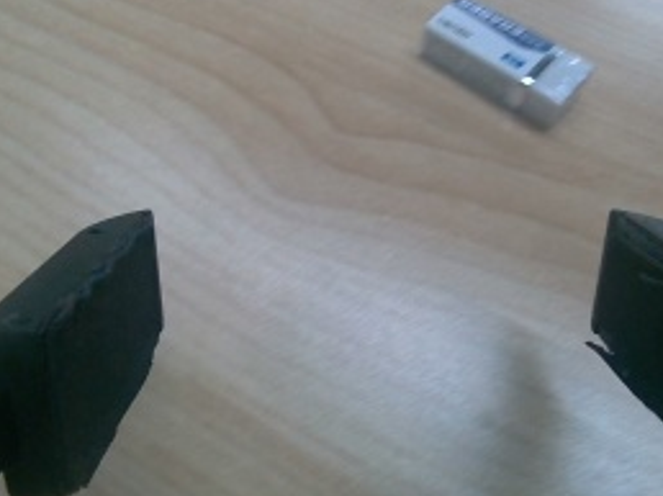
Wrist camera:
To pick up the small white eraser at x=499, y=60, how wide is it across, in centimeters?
~2.0 cm
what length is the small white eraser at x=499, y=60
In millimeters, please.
~43 mm
